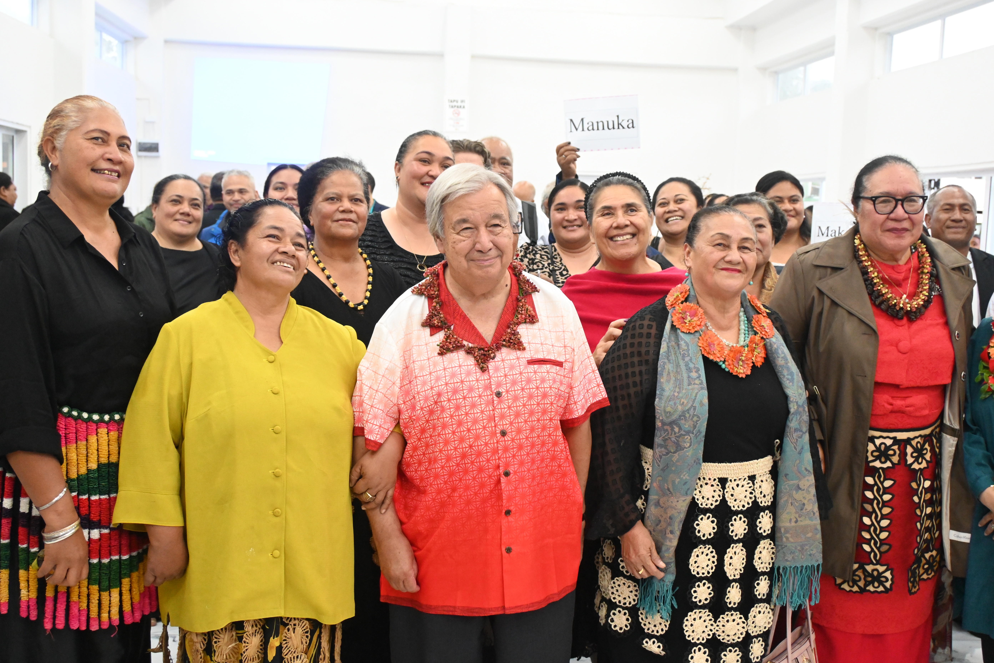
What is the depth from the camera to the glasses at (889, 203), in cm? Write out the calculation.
Edge pixels: (859, 198), (927, 198)
Real size across the line of sight: about 17.6 cm
Apparent size = 927 - 859 = 68 px
Focal length: about 1130 px
Depth = focal length * real size / apparent size = 1130 * 17.6 / 68 = 292.5 cm
